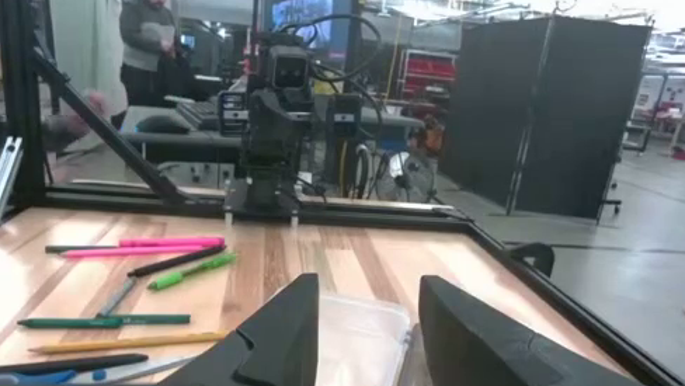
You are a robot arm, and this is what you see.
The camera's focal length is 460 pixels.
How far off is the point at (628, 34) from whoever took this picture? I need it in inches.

~151.0 in

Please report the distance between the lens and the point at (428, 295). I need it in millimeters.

~98 mm

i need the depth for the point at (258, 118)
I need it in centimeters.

~56.6 cm

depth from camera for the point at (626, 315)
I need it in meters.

~2.597 m

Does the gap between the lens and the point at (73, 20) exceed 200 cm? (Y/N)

Y

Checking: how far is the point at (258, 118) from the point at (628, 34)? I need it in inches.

~167.4 in

